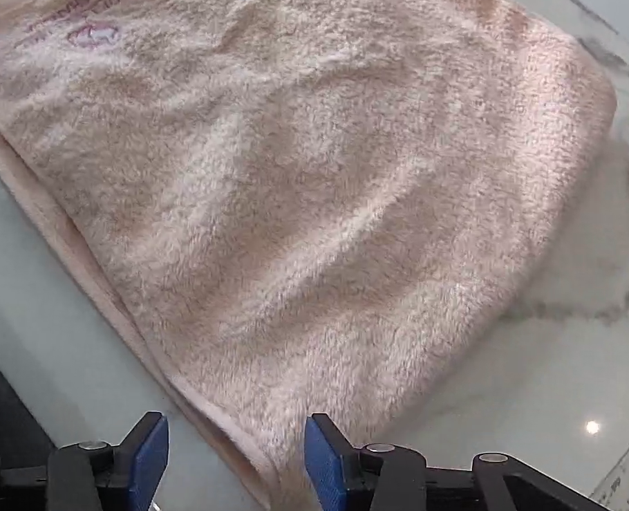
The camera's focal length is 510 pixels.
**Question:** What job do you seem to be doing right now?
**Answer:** I seem to be handling or folding a cloth.

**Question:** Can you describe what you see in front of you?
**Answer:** A pale pink, fluffy towel lies folded on a glossy white marble-patterned surface, with my two blue-tipped gripper fingers at the bottom of the view.

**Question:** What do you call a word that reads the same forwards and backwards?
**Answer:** A palindrome

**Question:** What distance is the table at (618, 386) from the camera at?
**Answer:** roughly 24.3 cm

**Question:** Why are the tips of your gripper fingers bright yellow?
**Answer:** They aren't yellow; the pads on my gripper fingers are blue.

